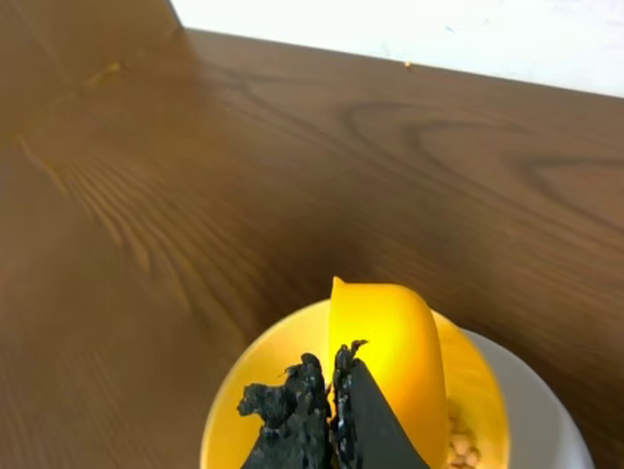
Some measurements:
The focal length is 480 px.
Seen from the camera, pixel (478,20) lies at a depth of 43.4 centimetres.
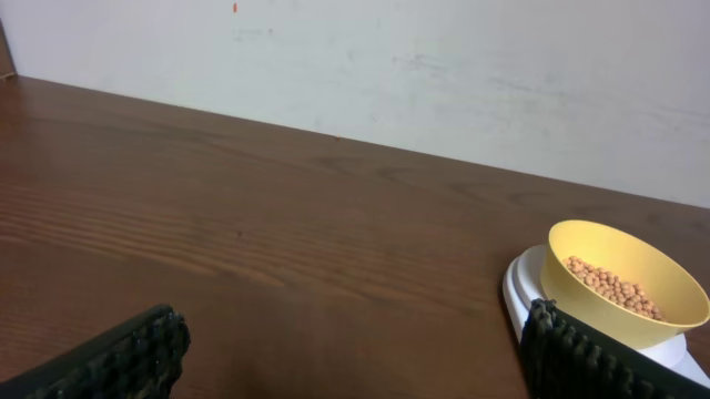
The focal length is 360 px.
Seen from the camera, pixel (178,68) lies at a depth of 56.8 centimetres.
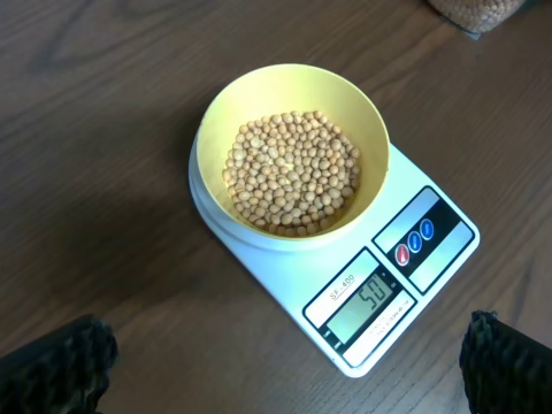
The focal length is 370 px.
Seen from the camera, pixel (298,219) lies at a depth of 26.3 centimetres.
